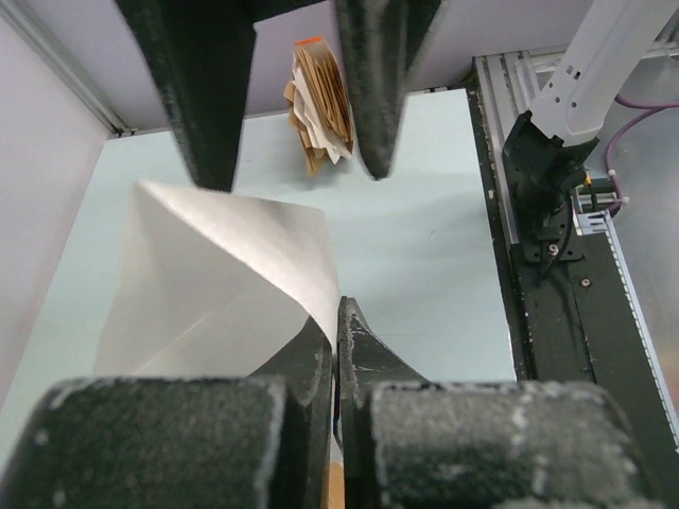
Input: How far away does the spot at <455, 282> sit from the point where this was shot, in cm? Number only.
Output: 54.4
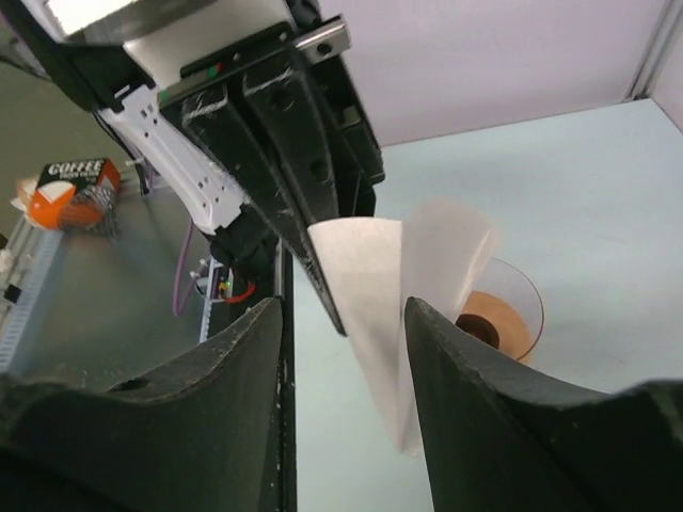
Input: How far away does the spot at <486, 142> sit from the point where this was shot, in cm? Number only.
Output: 79.0
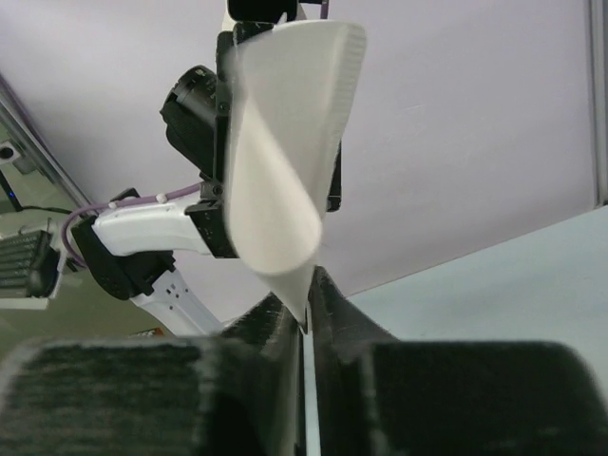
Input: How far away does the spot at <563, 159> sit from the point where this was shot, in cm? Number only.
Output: 74.7
